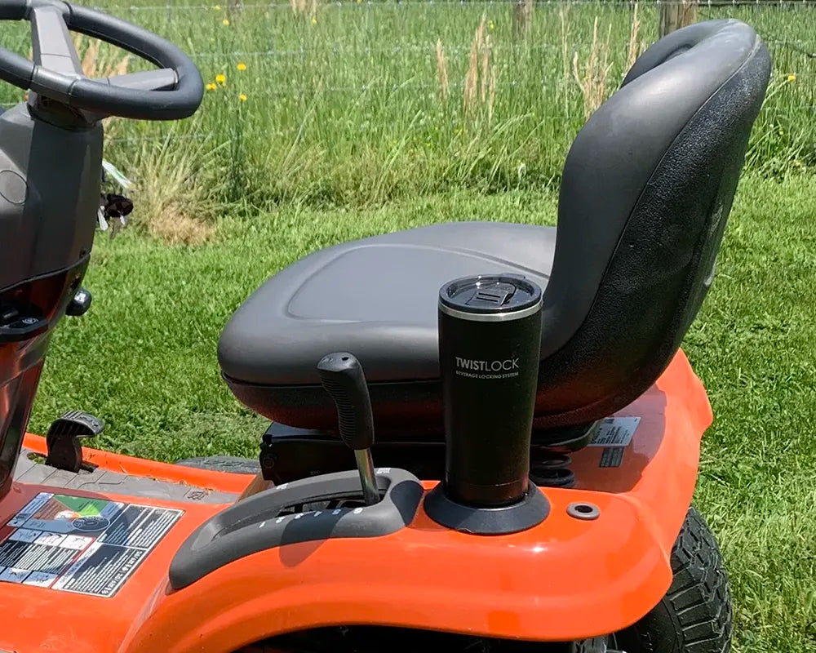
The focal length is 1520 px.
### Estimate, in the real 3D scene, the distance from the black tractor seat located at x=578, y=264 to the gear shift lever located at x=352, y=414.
25 centimeters

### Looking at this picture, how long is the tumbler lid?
9 centimeters

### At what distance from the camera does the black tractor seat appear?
140 centimeters

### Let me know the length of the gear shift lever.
14 centimeters

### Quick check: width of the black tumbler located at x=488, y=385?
8 centimeters

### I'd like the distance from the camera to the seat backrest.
137 centimeters

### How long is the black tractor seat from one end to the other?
56 centimeters

